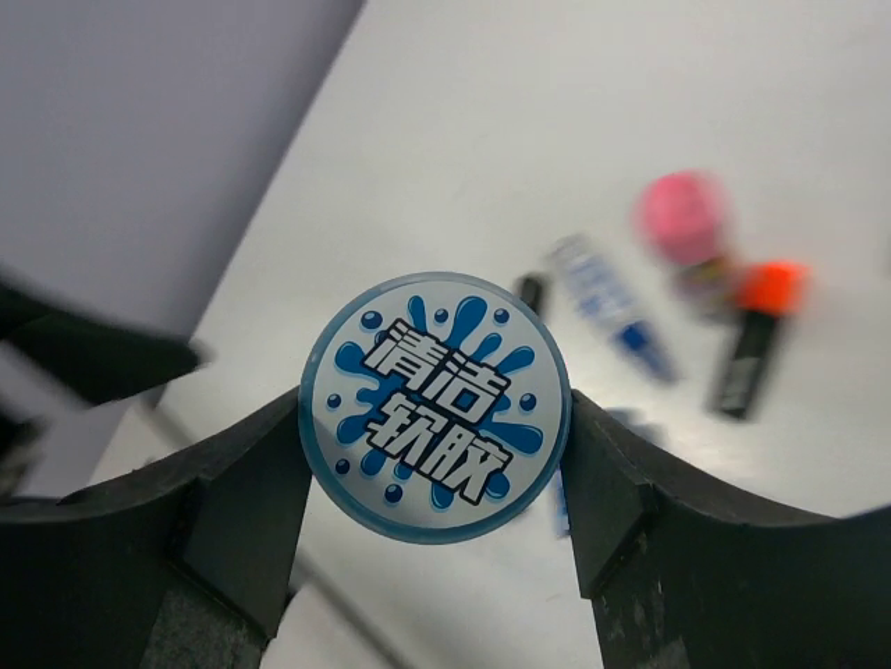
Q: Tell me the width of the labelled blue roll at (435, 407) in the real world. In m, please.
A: 0.060 m
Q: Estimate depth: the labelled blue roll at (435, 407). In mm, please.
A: 120 mm
